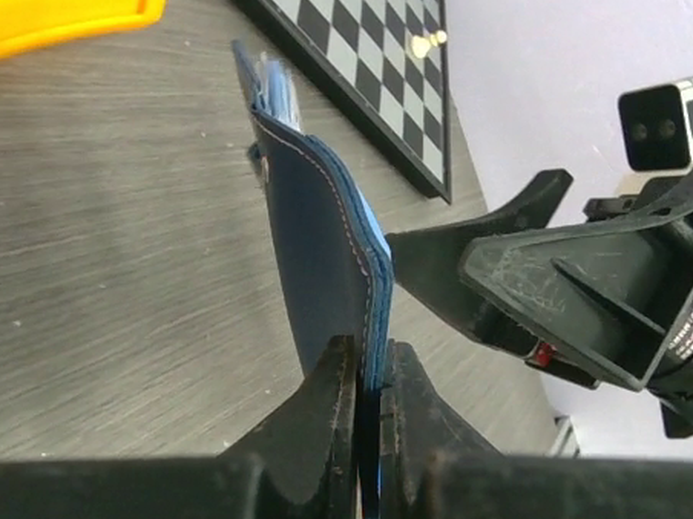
Report the depth value at the spot at pixel 672,267. Report lengths in metres.
0.242m
how far apart the spot at pixel 468,397 and the spot at pixel 586,329
Report lengths in metres.
0.370m
How far from the spot at pixel 601,430 is the spot at pixel 5,83? Report lengths in metres.
0.732m
Compared with the spot at pixel 440,169, is the spot at pixel 656,216 farther from the camera? True or false?
false
Measure the straight-line distance from the spot at pixel 656,216 to the spot at pixel 672,267. Report lengths in metres.
0.021m
So how far away from us is the spot at pixel 468,397 in this picture? Report lengths in metres.
0.589m
How far from the camera would you say the spot at pixel 5,83 is? Report lengths in metres.
0.291m
